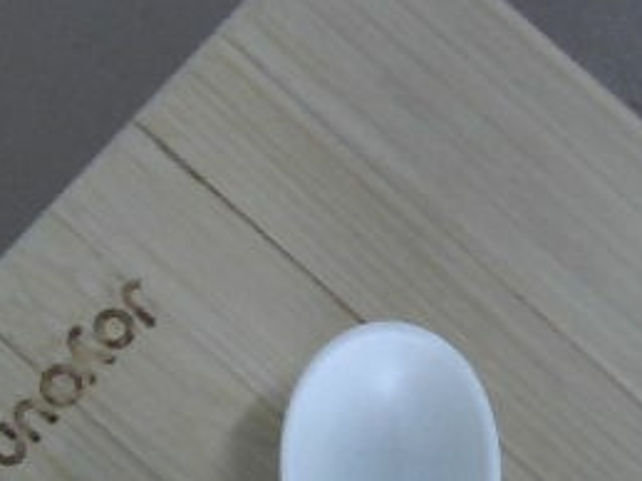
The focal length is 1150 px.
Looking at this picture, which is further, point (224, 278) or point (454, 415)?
point (224, 278)

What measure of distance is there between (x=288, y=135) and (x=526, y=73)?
45 mm

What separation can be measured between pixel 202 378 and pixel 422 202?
5.1 cm

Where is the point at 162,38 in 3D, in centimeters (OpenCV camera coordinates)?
(-3.1, -3.9, 22.9)

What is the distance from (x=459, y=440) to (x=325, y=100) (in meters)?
0.068

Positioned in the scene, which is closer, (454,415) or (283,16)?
(454,415)

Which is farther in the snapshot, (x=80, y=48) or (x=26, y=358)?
(x=80, y=48)

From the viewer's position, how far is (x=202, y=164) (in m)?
0.211

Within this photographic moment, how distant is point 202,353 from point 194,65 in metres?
0.053

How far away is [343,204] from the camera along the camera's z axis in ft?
0.689

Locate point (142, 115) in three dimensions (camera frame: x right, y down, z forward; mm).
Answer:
(-32, -22, 212)

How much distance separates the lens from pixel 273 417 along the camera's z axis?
202 mm

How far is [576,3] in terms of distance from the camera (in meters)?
0.234

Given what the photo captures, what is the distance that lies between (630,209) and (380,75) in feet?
0.171

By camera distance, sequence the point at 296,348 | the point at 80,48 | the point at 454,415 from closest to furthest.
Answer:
the point at 454,415
the point at 296,348
the point at 80,48

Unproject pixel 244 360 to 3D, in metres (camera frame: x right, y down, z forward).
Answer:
(-0.014, 0.021, 0.204)

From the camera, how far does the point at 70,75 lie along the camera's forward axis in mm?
227

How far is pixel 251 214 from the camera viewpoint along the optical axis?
0.209 metres

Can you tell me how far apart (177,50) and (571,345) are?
9.5cm

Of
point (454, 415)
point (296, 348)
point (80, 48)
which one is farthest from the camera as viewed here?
point (80, 48)

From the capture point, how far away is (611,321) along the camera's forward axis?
0.207 m

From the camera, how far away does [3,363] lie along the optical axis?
204mm

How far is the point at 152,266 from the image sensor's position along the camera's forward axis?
207 millimetres
